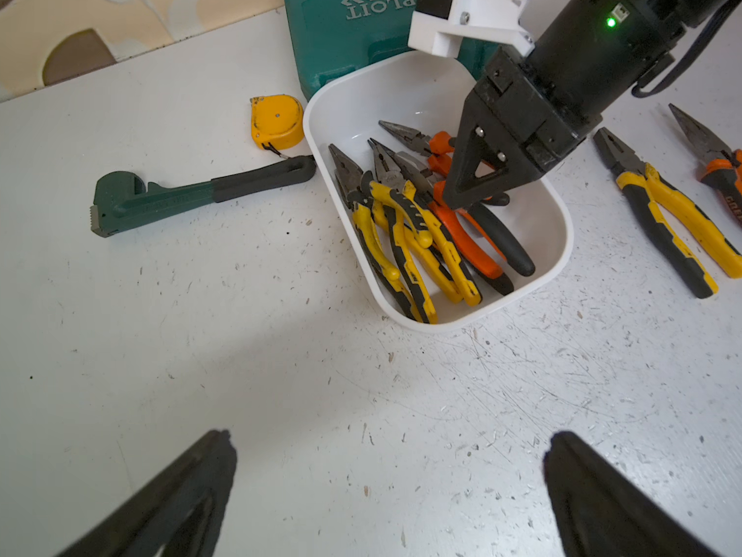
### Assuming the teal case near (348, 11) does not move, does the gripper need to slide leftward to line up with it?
Yes

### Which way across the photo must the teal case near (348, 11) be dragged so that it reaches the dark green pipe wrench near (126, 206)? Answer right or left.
Left

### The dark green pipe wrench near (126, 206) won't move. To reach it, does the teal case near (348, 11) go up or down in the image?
Down

